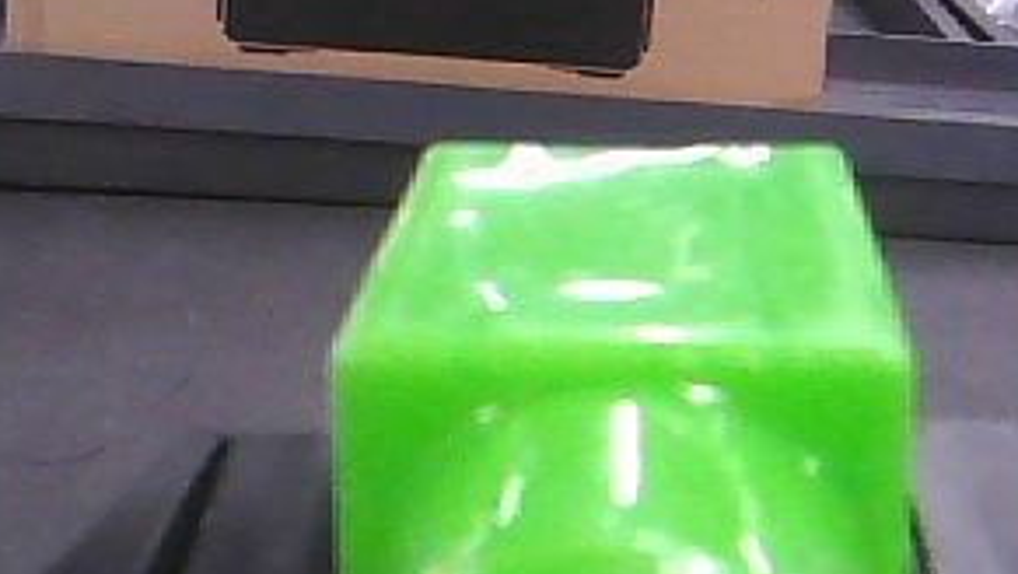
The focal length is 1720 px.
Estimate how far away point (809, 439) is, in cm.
8.9
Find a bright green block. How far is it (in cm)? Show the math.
Position in the image: (624, 372)
Edge pixels: (339, 548), (906, 562)
Span in the image = sqrt((906 - 339)^2 + (562 - 548)^2) = 567 px
Actual span: about 2.9 cm
Distance = focal length * actual span / span in the image = 1720 * 2.9 / 567 = 8.8 cm
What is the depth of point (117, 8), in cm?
91.8
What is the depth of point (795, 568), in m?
0.083
